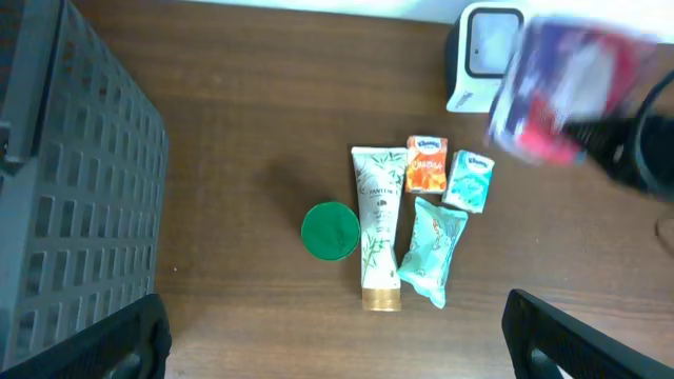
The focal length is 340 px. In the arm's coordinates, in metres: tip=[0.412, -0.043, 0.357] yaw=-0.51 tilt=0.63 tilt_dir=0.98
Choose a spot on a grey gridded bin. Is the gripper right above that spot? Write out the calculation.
Grey gridded bin: at (82, 193)
Going straight down, the gripper lands at: (319, 263)
Gap right in the image: about -0.190 m
Gap up in the image: about 0.060 m
Image right, in the arm's axes = (cos(yaw), sin(yaw)) = (cos(-0.51), sin(-0.51)) = (0.873, -0.488)
Image up, in the arm's axes = (-sin(yaw), cos(yaw)) = (0.488, 0.873)
Move = gap right * image right + gap up * image up = -0.190 * (0.873, -0.488) + 0.060 * (0.488, 0.873) = (-0.137, 0.145) m
Target = tip + move = (0.412, -0.043) + (-0.137, 0.145) = (0.275, 0.102) m
Length of the move = sqrt((-0.137)^2 + 0.145^2) = 0.199 m
Lined up (within 0.02 m)? 0.199 >= 0.02, so no
